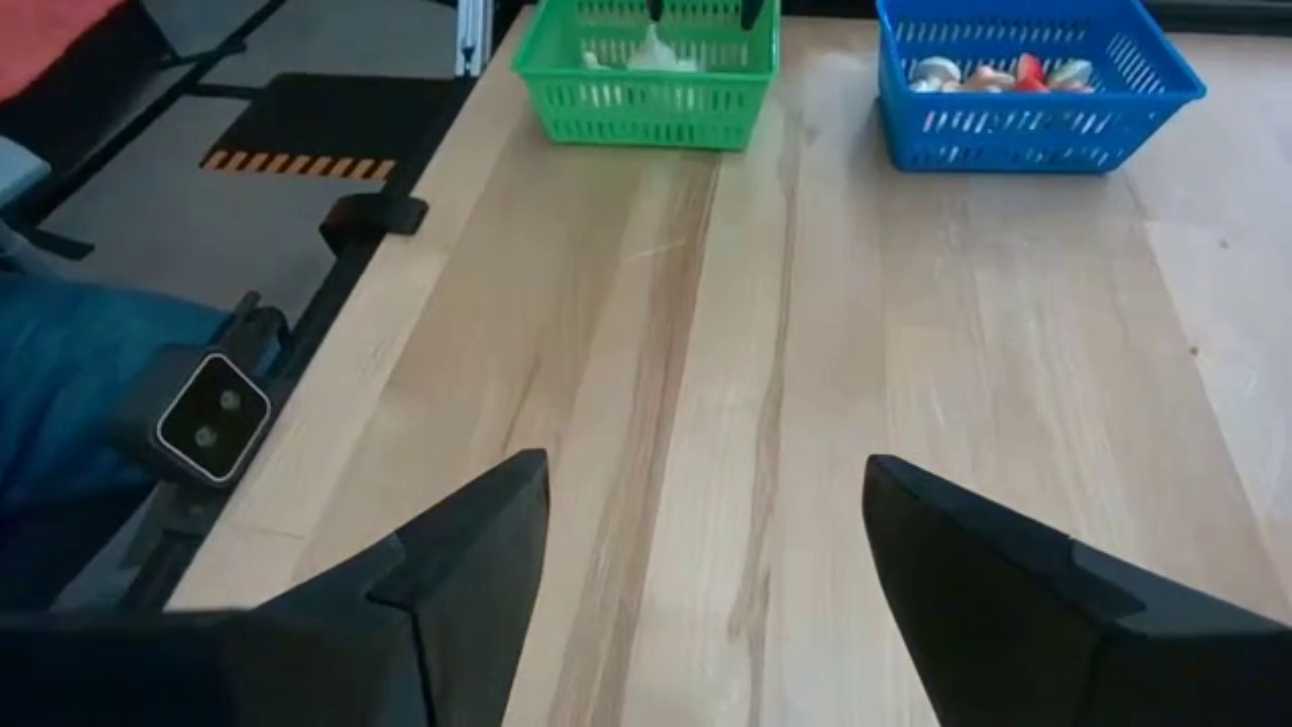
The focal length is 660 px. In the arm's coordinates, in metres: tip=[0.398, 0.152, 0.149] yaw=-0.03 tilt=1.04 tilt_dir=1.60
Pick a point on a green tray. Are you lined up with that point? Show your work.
Green tray: at (620, 108)
Going straight down, the gripper lands at: (717, 693)
Offset right in the image ≈ -0.038 m
Offset up in the image ≈ 0.308 m
Image right, in the arm's axes = (cos(yaw), sin(yaw)) = (cos(-0.03), sin(-0.03)) = (1.000, -0.030)
Image up, in the arm's axes = (-sin(yaw), cos(yaw)) = (0.030, 1.000)
Move = offset right * image right + offset up * image up = -0.038 * (1.000, -0.030) + 0.308 * (0.030, 1.000) = (-0.029, 0.309) m
Goal = tip + move = (0.398, 0.152) + (-0.029, 0.309) = (0.369, 0.461) m
Distance to move = sqrt((-0.029)^2 + 0.309^2) = 0.310 m
Lined up (within 0.02 m)? 0.310 >= 0.02, so no
